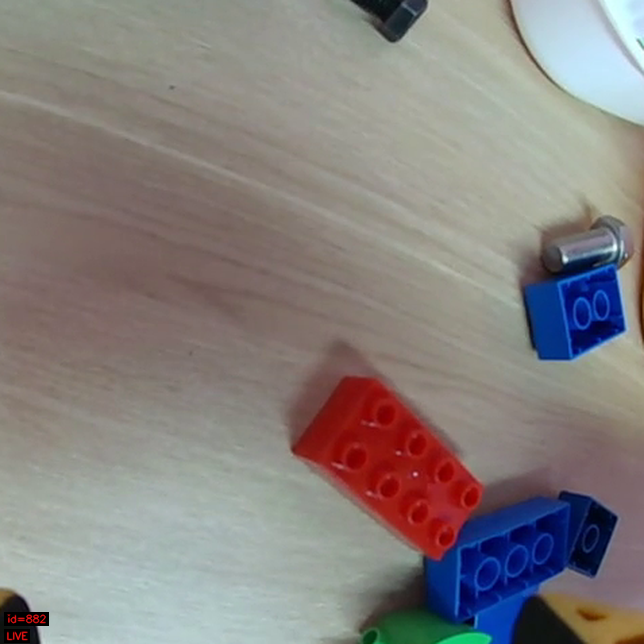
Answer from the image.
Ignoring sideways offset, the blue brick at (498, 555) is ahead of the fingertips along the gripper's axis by 77 millimetres.
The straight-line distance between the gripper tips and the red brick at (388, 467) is 89 millimetres.
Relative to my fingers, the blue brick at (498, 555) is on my right.
